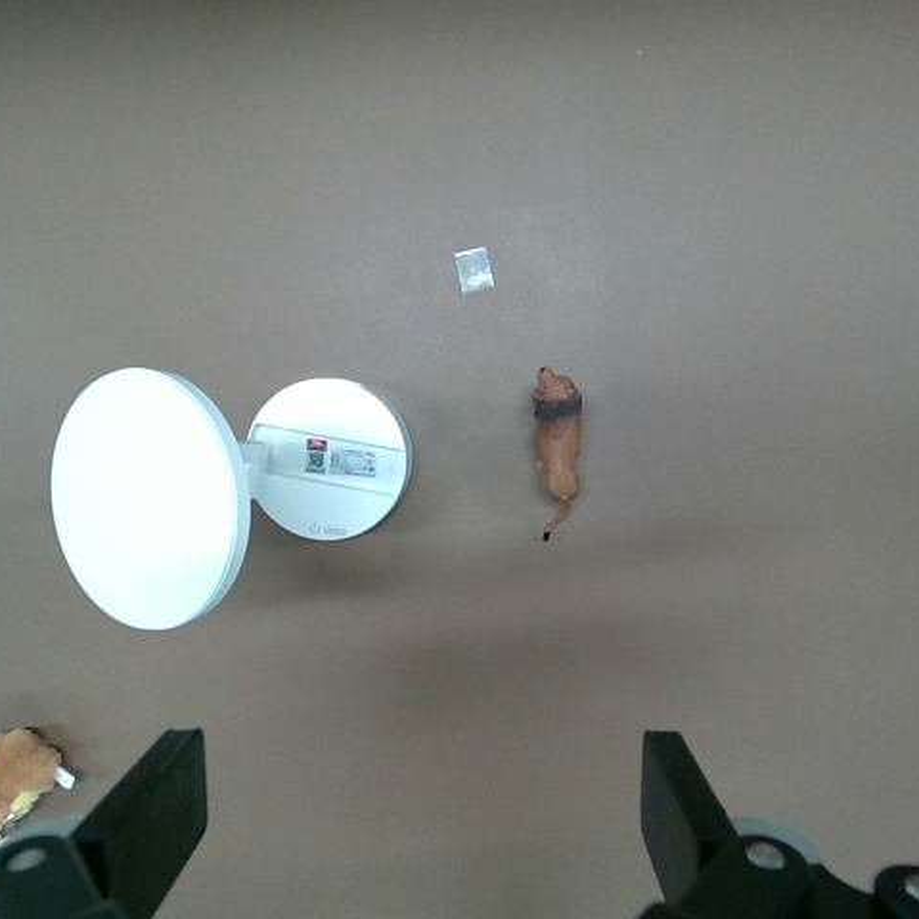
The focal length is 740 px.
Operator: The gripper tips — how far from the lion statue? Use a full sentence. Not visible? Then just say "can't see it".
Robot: From the end effector fingertips to the lion statue it is 14.4 inches.
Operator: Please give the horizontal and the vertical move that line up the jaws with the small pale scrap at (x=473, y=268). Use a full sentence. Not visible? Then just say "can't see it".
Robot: To point right at the small pale scrap at (x=473, y=268), I need to shift 0.4 inches to the right and 6.9 inches up.
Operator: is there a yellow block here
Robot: nope
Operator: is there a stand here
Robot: yep
